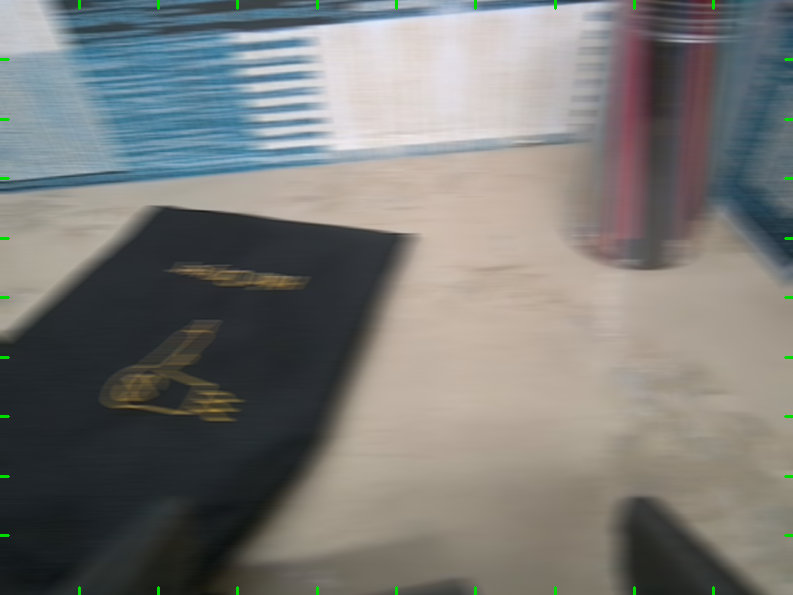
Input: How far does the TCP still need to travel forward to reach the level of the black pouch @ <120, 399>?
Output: ~13.7 centimeters
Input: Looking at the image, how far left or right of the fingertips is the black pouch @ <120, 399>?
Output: Left by 15.9 centimeters
